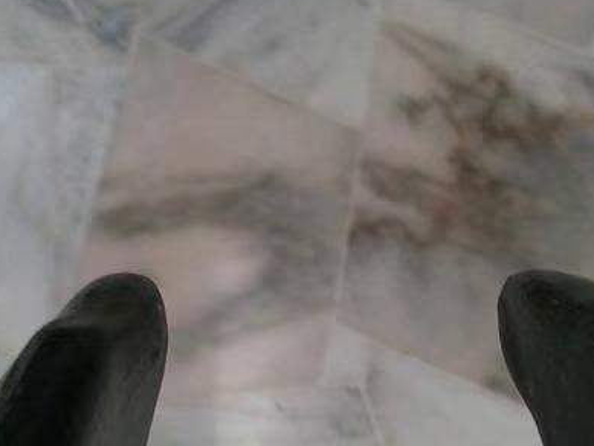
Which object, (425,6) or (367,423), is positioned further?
(425,6)

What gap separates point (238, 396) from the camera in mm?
688

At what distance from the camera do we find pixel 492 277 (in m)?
0.706

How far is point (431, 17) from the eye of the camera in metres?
0.845

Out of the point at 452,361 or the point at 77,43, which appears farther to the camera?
the point at 77,43

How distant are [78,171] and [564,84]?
632mm

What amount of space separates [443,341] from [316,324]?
0.144m

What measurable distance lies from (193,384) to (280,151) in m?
0.304

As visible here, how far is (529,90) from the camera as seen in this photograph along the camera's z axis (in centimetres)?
79.4

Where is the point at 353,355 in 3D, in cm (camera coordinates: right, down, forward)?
(6.4, 15.1, 69.1)

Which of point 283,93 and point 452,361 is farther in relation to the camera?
point 283,93

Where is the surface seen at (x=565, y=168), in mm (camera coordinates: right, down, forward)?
(323, -63, 749)

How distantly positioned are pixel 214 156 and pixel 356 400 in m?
0.350

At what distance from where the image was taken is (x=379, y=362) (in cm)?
68.6

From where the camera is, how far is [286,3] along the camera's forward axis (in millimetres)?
870

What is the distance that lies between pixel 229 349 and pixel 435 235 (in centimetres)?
27.5

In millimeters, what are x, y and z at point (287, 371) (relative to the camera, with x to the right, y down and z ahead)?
(-11, 171, 691)

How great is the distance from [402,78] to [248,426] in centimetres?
47.4

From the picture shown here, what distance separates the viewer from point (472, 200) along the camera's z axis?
0.739 metres

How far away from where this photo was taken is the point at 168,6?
0.878 m

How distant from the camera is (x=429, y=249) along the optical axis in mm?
722
